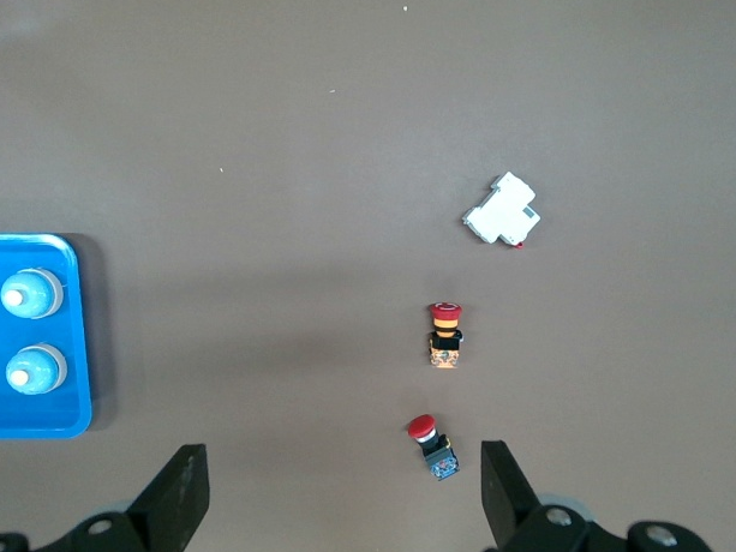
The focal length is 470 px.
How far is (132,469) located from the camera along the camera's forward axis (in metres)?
0.636

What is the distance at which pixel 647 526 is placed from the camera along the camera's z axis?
0.099 meters

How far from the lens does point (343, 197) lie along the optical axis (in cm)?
58.0

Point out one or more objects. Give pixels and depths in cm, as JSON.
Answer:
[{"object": "tray", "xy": [24, 257], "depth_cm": 59.4}]

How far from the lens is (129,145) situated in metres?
0.579

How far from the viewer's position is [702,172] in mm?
562

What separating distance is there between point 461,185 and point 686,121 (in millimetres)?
282

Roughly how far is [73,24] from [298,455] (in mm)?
608

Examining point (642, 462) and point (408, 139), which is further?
point (642, 462)

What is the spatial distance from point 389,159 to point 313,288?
0.188 meters

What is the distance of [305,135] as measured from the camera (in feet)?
1.877

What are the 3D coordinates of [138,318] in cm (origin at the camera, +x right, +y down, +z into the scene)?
(-29.9, 5.6, 60.8)

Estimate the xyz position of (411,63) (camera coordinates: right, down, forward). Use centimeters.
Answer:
(5.2, -25.6, 55.8)

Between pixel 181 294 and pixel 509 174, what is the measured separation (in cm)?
43.4

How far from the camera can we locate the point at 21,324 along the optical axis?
1.997 feet

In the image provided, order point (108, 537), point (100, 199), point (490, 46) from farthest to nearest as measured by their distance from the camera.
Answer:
1. point (100, 199)
2. point (490, 46)
3. point (108, 537)

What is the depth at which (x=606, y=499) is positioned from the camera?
2.036 feet
